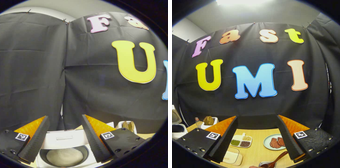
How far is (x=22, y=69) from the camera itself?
38.0 centimetres

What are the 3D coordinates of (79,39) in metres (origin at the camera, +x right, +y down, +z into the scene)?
(-0.016, -0.457, 0.573)

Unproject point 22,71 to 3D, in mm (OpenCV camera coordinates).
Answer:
(-422, -108, 379)

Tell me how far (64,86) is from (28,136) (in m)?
0.609

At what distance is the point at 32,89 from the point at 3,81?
0.774 feet

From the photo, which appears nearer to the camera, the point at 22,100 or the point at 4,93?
the point at 4,93

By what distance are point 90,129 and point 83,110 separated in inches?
23.11

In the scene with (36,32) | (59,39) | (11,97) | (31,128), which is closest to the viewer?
(31,128)

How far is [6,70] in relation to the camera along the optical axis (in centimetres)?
28.3

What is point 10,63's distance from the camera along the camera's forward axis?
30.2 centimetres

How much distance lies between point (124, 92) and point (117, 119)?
0.238m

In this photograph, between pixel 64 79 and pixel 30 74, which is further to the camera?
pixel 64 79

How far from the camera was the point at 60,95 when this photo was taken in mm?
624

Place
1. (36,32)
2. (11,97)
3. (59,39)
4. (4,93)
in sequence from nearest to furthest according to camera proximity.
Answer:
(4,93) → (11,97) → (36,32) → (59,39)

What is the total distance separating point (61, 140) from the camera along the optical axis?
0.092m

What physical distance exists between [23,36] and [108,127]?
29.08 inches

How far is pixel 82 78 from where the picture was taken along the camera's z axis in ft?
2.030

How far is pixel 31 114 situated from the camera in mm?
443

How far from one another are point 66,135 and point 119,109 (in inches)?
18.35

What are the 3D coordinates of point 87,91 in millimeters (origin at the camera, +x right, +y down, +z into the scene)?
(35, 71, 601)

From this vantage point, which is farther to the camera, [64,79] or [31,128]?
[64,79]

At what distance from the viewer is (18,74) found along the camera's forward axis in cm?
36.3

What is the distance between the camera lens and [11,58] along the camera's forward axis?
0.985 ft
